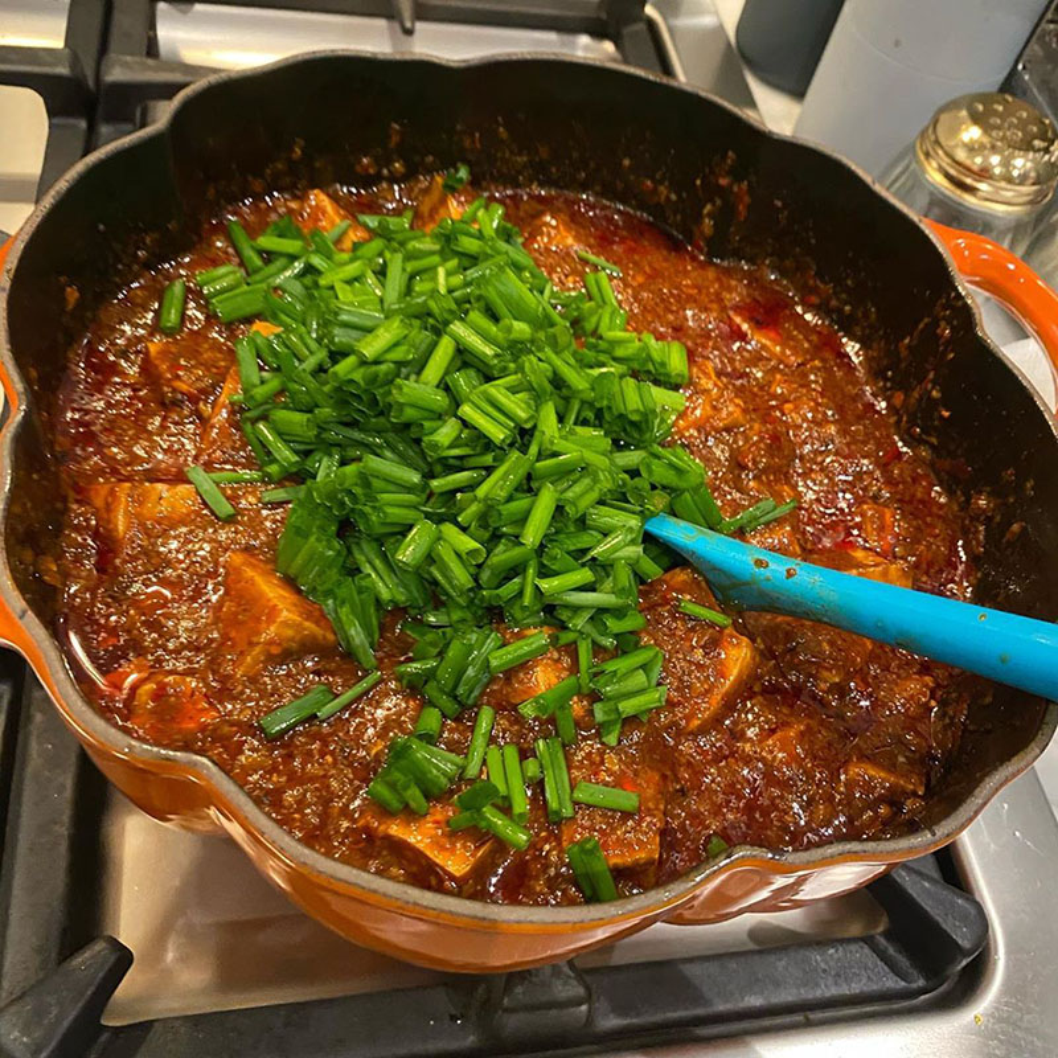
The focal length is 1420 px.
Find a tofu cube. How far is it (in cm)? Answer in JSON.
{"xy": [696, 651], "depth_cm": 31.0}
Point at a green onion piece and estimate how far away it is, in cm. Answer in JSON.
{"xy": [561, 779], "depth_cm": 28.7}
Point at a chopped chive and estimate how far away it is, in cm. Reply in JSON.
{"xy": [479, 741], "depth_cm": 28.9}
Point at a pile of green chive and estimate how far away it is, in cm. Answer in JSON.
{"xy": [460, 484], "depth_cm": 30.4}
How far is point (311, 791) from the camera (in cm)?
28.7
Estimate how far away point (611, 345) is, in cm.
33.9
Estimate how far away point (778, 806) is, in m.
0.301
